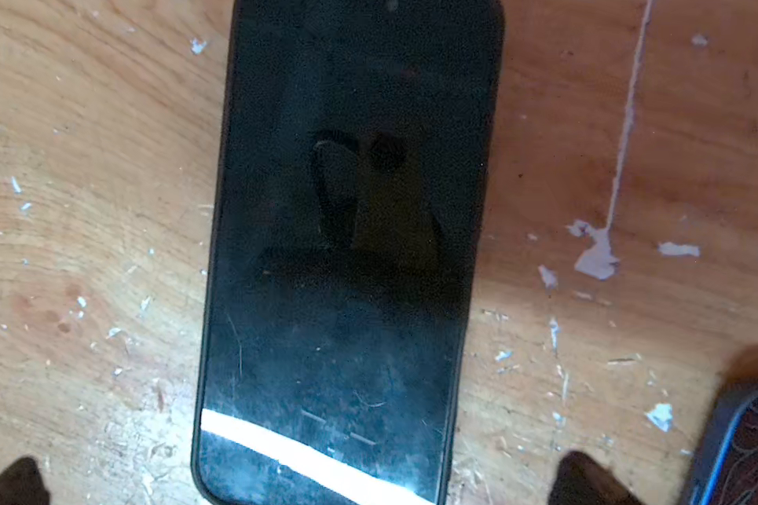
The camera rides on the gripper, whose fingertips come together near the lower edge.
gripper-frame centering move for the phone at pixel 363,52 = Right: 0.6 inches, up: 2.1 inches.
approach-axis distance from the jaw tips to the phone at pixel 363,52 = 3.3 inches.
